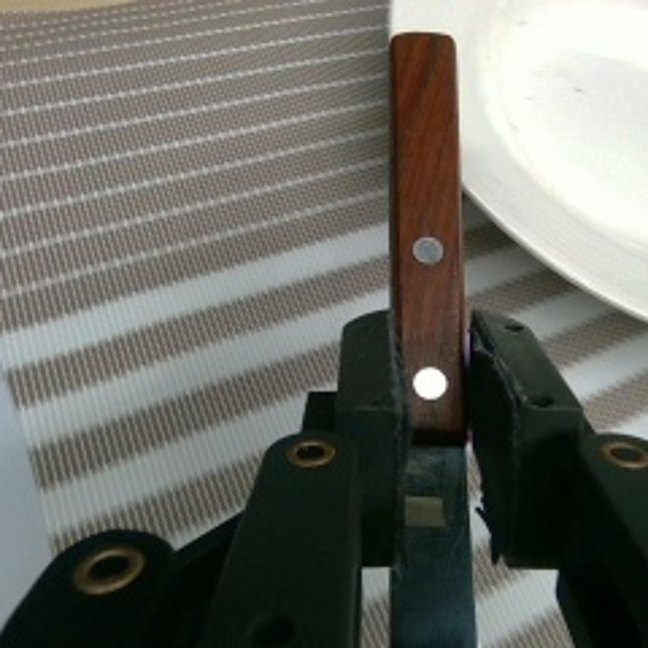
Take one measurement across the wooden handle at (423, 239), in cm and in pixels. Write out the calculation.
Physical span ~ 1.1 cm
Endpoints: (390, 240), (460, 238)
Span in the image = sqrt((460 - 390)**2 + (240 - 238)**2) = 70 px
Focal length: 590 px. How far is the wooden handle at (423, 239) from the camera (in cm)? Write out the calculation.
Depth = focal length * physical span / span in the image = 590 * 1.1 / 70 = 9.3 cm
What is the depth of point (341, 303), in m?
0.18
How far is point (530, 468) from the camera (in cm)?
7.4
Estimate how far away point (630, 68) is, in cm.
24.0
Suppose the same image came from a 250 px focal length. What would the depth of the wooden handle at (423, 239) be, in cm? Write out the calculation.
Depth = focal length * physical span / span in the image = 250 * 1.1 / 70 = 3.9 cm
